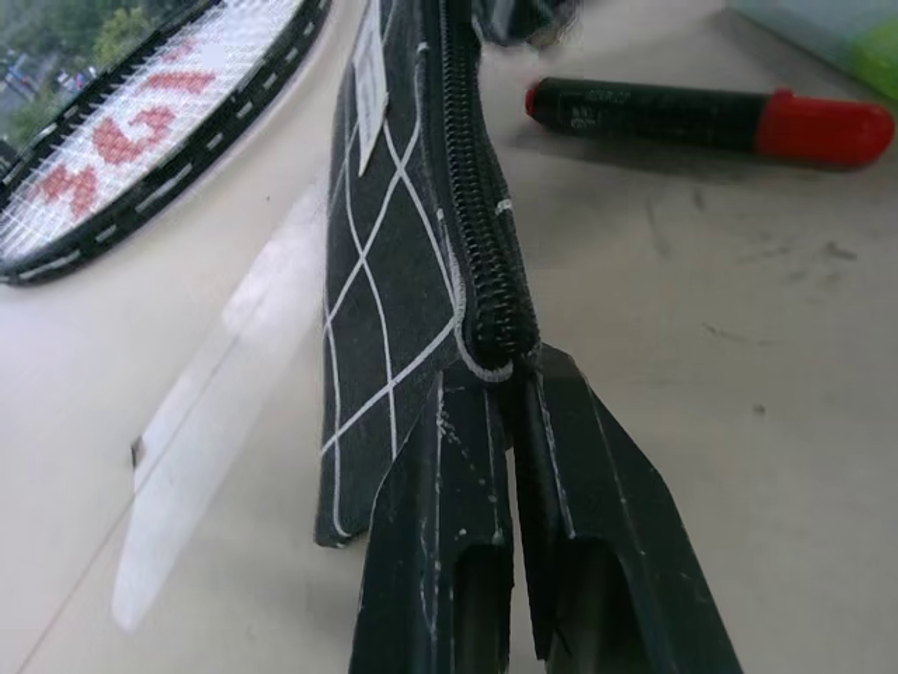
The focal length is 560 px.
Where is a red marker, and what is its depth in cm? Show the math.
Pixel: (681, 121)
Edges: (705, 148), (712, 91)
Apparent size = √((712 - 705)² + (148 - 91)²) = 57 px
Physical size ≈ 1.8 cm
Depth = focal length × physical size / apparent size = 560 × 1.8 / 57 = 17.7 cm
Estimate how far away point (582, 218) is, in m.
0.191
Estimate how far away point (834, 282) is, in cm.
14.3
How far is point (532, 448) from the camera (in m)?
0.069
